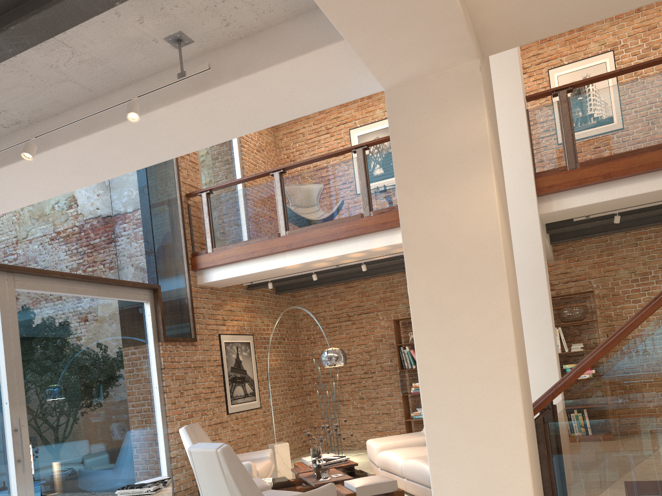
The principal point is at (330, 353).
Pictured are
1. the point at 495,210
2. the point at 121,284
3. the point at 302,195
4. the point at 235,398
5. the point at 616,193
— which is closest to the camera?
the point at 495,210

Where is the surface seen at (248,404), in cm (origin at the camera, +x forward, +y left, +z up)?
(867, 127, -80)

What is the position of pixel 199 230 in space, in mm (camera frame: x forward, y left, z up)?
(7839, 1830, 1700)

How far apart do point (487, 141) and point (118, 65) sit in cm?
180

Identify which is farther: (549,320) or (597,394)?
(549,320)

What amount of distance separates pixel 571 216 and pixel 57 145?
17.3 ft

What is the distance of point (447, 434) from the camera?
8.46 ft

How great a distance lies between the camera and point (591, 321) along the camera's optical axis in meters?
8.47

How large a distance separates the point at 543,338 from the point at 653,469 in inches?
133

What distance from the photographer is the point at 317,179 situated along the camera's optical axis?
23.2 ft

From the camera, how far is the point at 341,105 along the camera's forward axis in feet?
33.1

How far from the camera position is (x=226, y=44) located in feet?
8.77

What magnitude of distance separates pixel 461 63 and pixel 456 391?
1468 millimetres

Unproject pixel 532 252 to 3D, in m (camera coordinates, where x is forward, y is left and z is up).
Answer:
(5.93, -2.12, 1.06)

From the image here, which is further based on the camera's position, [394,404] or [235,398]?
[394,404]

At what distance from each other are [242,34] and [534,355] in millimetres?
4461

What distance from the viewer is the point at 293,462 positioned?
373 inches

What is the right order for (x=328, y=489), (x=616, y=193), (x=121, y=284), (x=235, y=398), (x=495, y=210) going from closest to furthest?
(x=495, y=210) → (x=328, y=489) → (x=616, y=193) → (x=121, y=284) → (x=235, y=398)

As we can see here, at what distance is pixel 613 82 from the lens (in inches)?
326

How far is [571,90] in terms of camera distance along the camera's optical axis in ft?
19.3

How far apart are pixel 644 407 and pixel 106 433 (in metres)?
5.37

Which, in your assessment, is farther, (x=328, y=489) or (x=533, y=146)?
(x=533, y=146)

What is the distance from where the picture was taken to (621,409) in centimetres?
273
